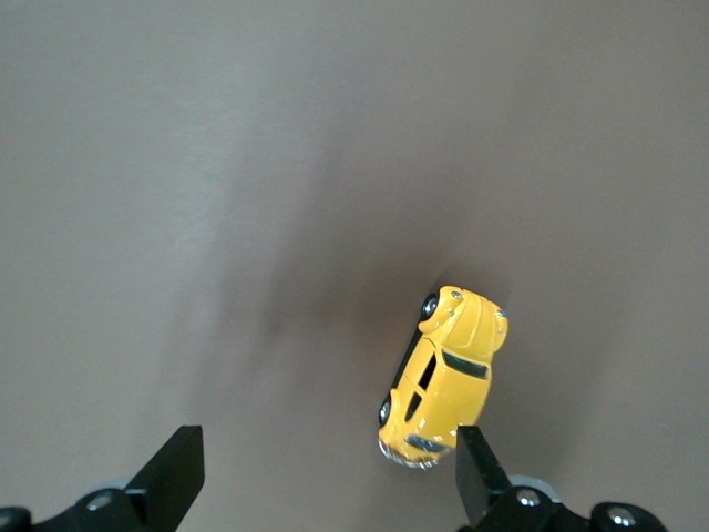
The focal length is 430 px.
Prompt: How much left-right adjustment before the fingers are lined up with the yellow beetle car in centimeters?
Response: It's 5.4cm right.

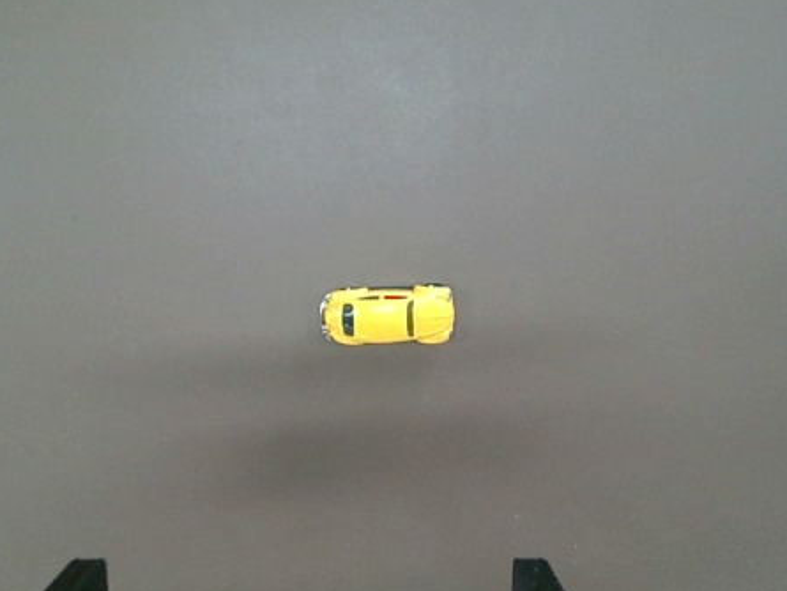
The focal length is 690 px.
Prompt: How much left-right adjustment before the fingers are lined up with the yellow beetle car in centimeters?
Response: It's 4.1cm right.

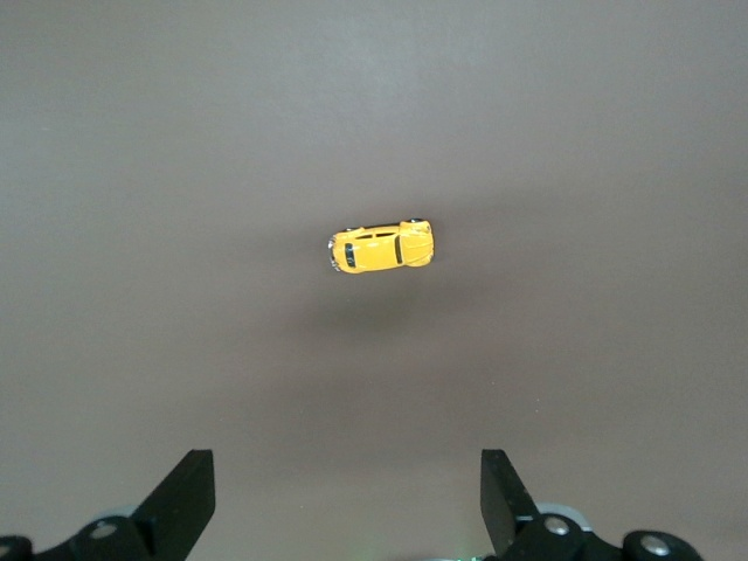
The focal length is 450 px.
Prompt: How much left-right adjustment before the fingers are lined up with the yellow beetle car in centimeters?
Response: It's 3.6cm right.

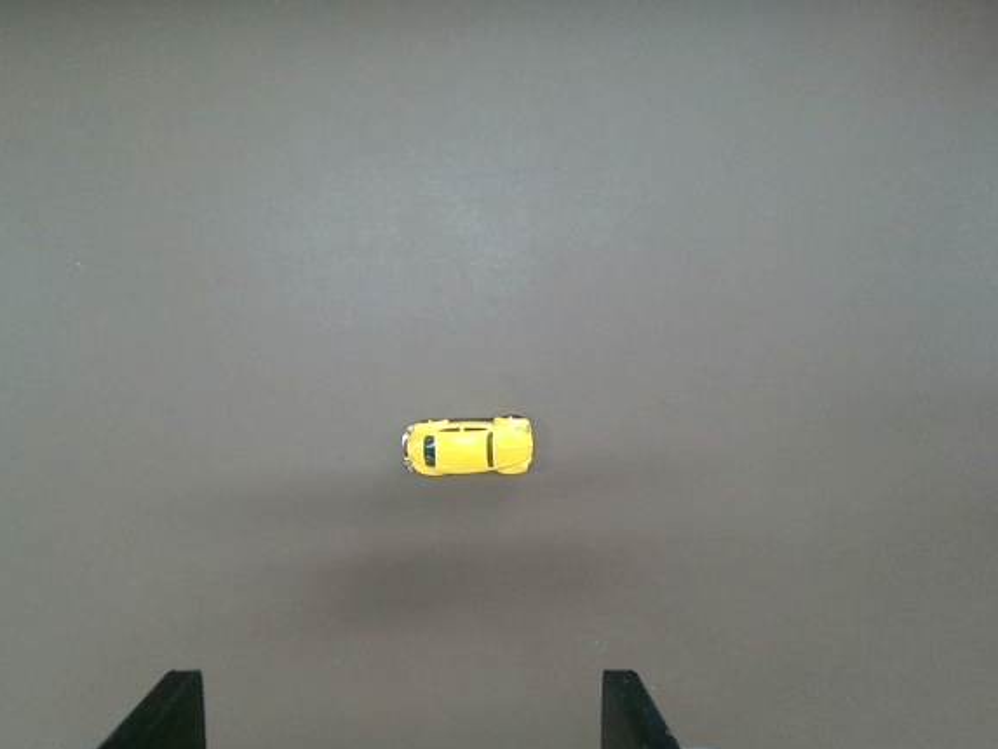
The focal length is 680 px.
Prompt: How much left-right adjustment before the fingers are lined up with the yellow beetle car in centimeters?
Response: It's 0.3cm right.

